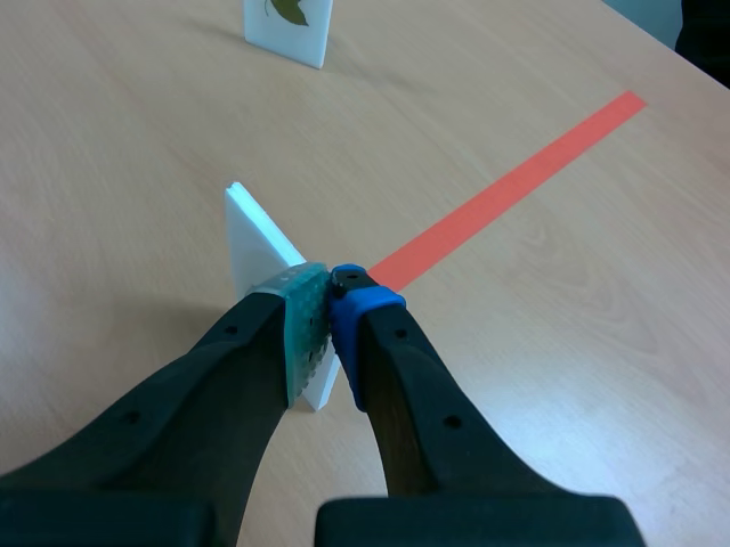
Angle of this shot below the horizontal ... 62°
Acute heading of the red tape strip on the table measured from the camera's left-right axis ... 40°
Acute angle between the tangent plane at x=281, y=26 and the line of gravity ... 3°
